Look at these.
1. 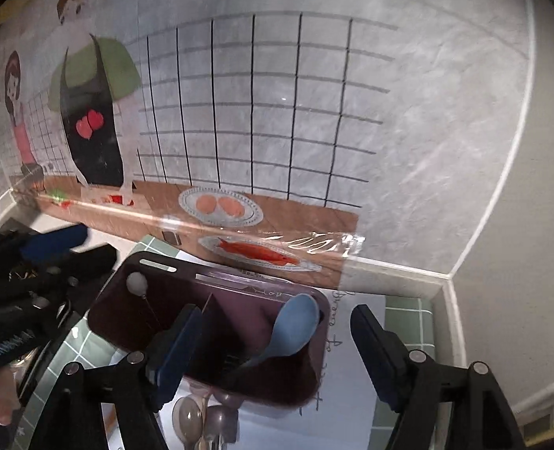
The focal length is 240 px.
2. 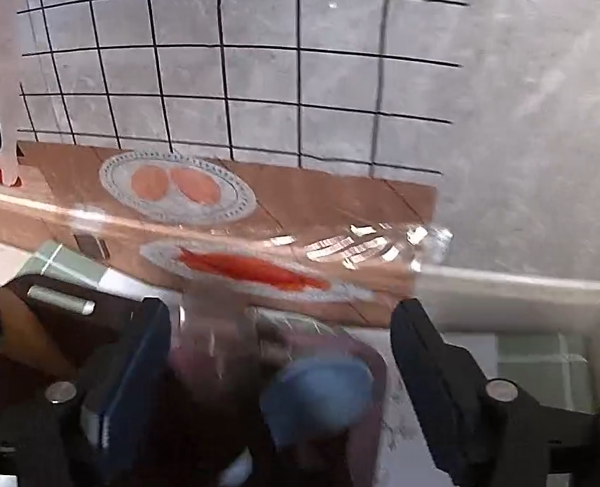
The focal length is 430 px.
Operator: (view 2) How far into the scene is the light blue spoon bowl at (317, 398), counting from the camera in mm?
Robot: 154 mm.
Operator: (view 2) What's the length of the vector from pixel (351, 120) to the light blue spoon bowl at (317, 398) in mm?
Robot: Approximately 138 mm.
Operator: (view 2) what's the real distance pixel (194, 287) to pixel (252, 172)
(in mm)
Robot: About 109 mm, straight-line.
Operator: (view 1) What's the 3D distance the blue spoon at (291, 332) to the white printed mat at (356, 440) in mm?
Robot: I get 145 mm.
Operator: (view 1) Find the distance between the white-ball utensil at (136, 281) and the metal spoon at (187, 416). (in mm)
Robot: Somewhere around 145 mm.
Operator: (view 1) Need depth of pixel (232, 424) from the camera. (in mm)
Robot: Maybe 172 mm.
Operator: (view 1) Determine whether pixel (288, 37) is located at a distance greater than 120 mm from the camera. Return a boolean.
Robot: true
